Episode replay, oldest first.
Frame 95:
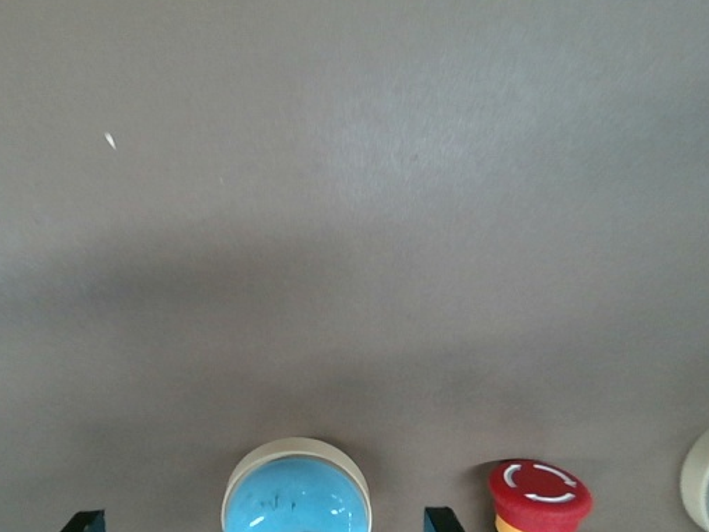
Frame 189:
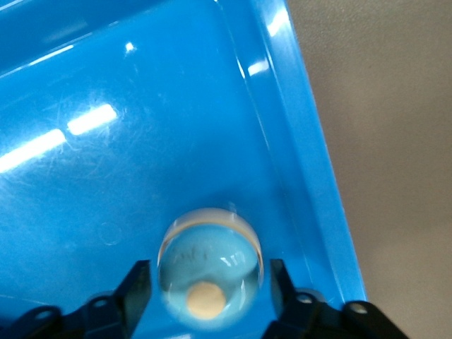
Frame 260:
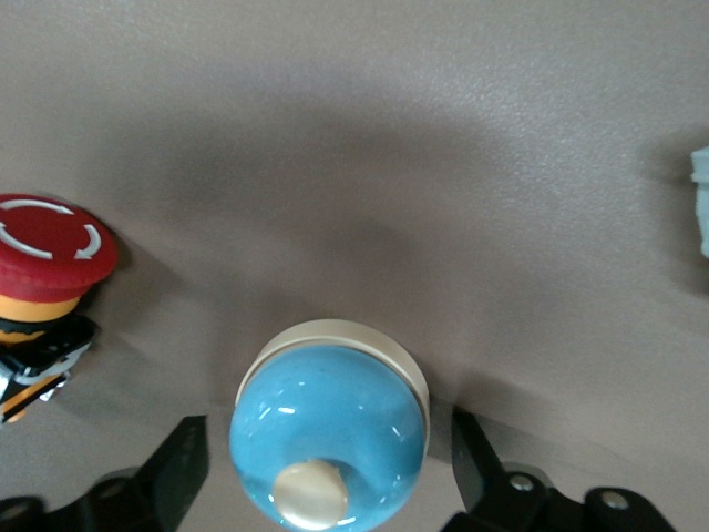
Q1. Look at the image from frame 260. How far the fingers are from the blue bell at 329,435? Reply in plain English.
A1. Distance is 0.056 metres.

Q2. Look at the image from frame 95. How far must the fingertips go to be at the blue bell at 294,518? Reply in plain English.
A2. My estimate: 0.043 metres.

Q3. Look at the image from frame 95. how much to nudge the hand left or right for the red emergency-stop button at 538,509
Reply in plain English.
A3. Best guess: 0.101 metres to the right.

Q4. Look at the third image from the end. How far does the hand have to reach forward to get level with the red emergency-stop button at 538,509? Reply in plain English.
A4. I'd say 0.037 metres.

